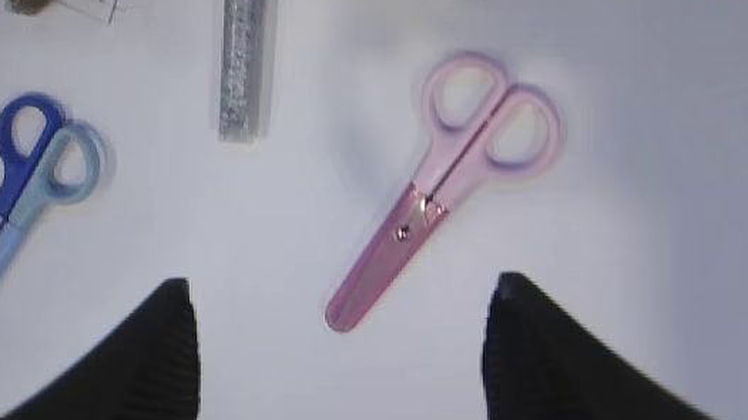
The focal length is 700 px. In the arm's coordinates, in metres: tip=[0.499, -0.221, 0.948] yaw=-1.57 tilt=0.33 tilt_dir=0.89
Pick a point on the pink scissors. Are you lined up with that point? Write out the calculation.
Pink scissors: pixel (443, 185)
Spot straight below the gripper: (431, 130)
Gap right in the image ≈ 0.006 m
Gap up in the image ≈ -0.021 m
Image right, in the arm's axes = (cos(yaw), sin(yaw)) = (cos(-1.57), sin(-1.57)) = (0.001, -1.000)
Image up, in the arm's axes = (-sin(yaw), cos(yaw)) = (1.000, 0.001)
Move = gap right * image right + gap up * image up = 0.006 * (0.001, -1.000) + (-0.021) * (1.000, 0.001) = (-0.021, -0.006) m
Target = tip + move = (0.499, -0.221) + (-0.021, -0.006) = (0.478, -0.227) m
Length of the move = sqrt((-0.021)^2 + (-0.006)^2) = 0.022 m
Lined up (within 0.02 m)? 0.022 >= 0.02, so no
